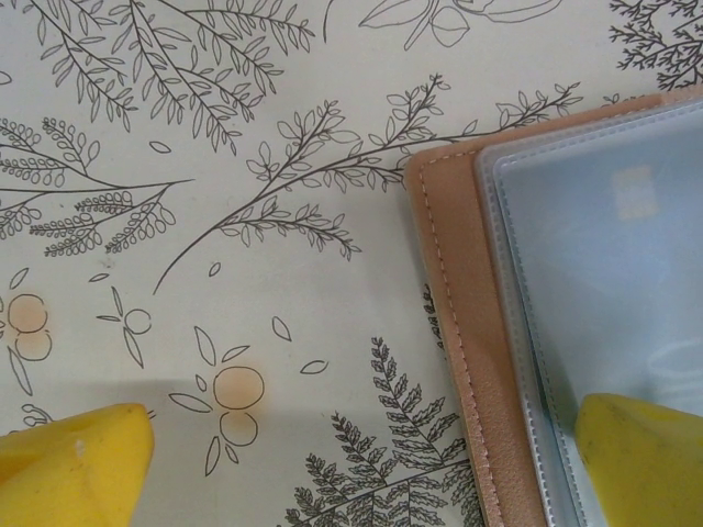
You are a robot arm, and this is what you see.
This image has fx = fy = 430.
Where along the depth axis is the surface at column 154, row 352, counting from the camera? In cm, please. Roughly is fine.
11 cm
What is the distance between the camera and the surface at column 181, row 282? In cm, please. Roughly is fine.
11 cm
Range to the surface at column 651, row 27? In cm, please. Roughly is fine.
10 cm
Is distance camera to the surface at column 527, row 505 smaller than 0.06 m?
No
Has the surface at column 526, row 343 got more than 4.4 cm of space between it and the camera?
Yes
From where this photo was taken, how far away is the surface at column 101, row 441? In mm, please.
78 mm
